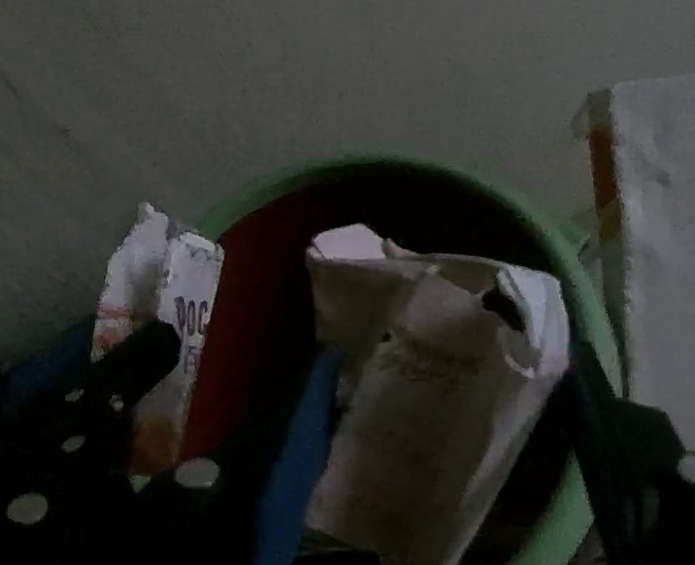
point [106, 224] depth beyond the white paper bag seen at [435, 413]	0.34 metres
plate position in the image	Plate not found
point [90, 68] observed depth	0.34 metres
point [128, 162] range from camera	0.41 metres
